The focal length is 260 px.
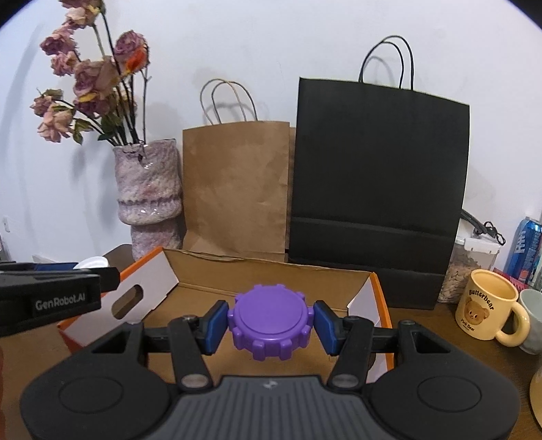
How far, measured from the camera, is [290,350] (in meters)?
0.117

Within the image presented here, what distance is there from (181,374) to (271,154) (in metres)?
0.373

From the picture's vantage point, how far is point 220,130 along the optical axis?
413 mm

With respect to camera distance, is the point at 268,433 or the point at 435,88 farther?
the point at 435,88

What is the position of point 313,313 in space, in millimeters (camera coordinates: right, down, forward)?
(23, 51, 132)

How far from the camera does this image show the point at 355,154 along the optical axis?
0.321m

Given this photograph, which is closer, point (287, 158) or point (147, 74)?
point (287, 158)

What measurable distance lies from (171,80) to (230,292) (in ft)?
1.443

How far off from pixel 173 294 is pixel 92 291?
28.8cm

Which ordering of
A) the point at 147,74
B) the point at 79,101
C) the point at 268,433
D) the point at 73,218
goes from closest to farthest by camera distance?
the point at 268,433 < the point at 79,101 < the point at 147,74 < the point at 73,218

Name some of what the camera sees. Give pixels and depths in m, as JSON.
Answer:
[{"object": "open cardboard box", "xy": [270, 276], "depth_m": 0.359}, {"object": "purple lid", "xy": [269, 317], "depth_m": 0.128}]

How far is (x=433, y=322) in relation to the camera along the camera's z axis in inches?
12.17

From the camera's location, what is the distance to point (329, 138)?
1.063 feet

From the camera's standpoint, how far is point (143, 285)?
1.067ft

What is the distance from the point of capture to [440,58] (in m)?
0.323

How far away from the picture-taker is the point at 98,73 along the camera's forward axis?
0.876 feet

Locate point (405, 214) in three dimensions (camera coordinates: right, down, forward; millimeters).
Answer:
(187, -11, 321)

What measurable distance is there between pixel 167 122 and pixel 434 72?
53.5 centimetres
